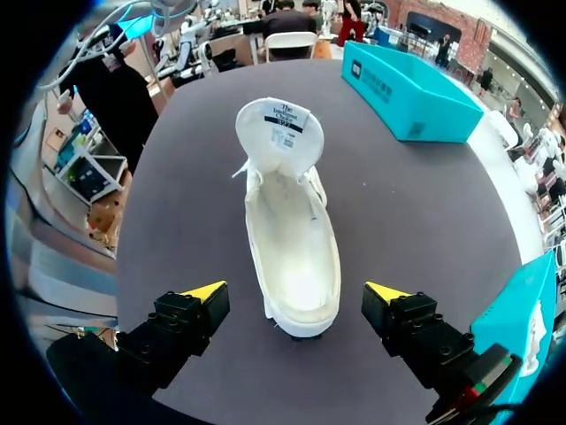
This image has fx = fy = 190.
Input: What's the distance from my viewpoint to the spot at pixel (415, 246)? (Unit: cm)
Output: I'd estimate 24.7 cm.
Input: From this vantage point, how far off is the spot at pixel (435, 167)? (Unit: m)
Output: The spot at pixel (435, 167) sits about 0.315 m away.
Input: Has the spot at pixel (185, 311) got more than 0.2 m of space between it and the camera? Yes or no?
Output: No.
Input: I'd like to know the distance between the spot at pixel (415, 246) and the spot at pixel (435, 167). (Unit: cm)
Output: It comes to 20.7 cm.
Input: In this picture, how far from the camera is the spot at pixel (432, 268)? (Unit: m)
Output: It's roughly 0.231 m from the lens.
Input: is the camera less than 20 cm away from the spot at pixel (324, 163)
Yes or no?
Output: No.
